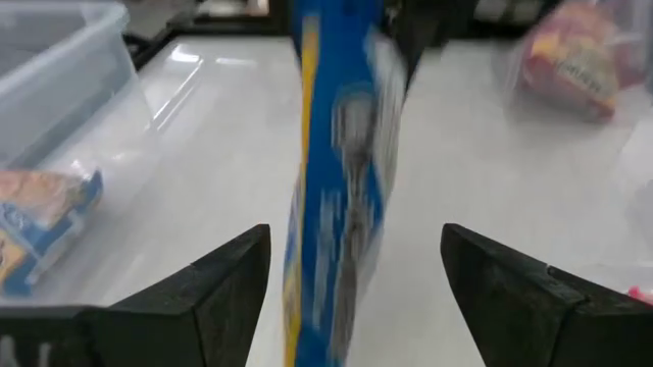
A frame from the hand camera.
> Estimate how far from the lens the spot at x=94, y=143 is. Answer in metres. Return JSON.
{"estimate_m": 0.291}
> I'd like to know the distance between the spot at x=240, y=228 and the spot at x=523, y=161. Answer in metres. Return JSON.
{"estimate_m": 0.295}
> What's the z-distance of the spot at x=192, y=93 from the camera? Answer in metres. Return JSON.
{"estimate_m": 0.474}
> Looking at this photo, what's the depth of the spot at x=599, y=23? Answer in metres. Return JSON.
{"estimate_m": 0.334}
